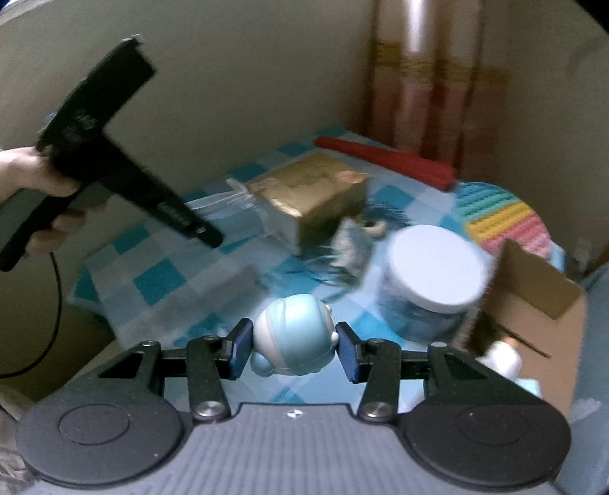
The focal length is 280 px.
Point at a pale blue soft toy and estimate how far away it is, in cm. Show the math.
Location: (295, 336)
Opposite edges: (253, 336), (336, 333)
Apparent span = sqrt((336 - 253)^2 + (336 - 333)^2) = 83 px
True span: about 3.9 cm
Depth = focal length * true span / apparent span = 280 * 3.9 / 83 = 13.2 cm
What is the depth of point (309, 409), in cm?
6.3
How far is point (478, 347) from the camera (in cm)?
23.9
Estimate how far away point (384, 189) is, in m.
0.425
